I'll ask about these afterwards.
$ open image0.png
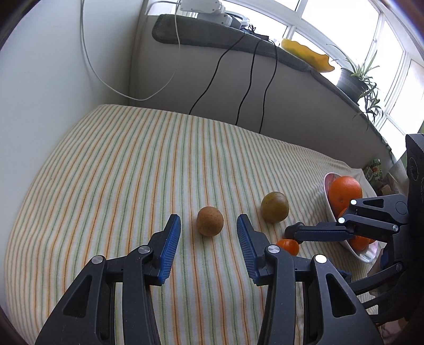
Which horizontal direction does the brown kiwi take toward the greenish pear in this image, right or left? right
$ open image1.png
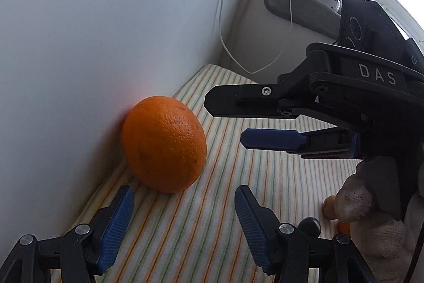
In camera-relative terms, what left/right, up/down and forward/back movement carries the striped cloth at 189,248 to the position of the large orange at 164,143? left: 1.5 cm, up: 7.5 cm, back: 0.4 cm
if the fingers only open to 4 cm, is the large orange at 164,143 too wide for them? yes
